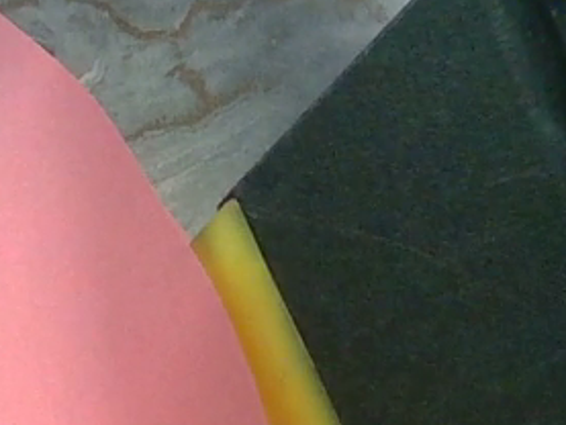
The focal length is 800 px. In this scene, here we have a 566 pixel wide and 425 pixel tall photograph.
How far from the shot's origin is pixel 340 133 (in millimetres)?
82

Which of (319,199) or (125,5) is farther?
(125,5)

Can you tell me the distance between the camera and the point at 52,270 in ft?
0.402

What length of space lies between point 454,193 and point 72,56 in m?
0.077

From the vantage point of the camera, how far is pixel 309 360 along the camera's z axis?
8.5 centimetres

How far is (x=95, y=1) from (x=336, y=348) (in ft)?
0.273

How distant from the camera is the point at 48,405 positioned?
4.62 inches

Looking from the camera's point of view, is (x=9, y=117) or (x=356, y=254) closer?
(x=356, y=254)

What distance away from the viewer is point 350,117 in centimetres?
8.1

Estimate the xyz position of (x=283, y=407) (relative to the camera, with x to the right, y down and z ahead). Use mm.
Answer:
(0, 21, 86)

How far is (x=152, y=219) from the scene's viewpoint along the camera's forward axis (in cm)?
13.6

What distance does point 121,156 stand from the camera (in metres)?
0.135

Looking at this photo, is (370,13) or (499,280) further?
(370,13)

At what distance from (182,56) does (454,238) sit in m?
0.081

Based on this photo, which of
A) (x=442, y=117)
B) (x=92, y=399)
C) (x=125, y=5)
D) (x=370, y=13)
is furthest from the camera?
(x=370, y=13)

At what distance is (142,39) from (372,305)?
79 mm

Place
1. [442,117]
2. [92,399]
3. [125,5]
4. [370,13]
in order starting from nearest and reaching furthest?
[442,117] < [92,399] < [125,5] < [370,13]

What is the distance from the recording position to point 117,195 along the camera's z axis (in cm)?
13.3

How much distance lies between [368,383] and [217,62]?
85 mm

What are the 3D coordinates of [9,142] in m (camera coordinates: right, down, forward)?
(-0.043, -0.011, 0.123)

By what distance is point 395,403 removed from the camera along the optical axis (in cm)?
8.4

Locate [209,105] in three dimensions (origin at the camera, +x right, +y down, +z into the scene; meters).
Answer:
(-0.014, -0.019, 0.149)
